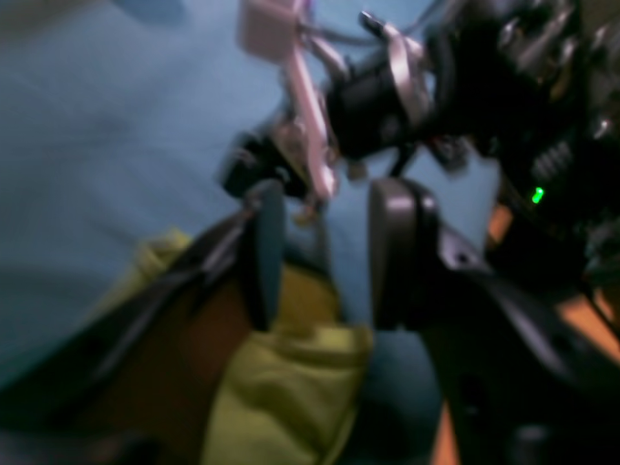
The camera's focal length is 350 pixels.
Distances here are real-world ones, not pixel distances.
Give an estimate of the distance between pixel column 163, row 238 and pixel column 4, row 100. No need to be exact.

21 centimeters

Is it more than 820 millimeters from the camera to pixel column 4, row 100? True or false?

false

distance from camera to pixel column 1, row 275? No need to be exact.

27 centimeters

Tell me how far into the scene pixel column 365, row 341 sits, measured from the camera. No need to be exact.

28 centimeters

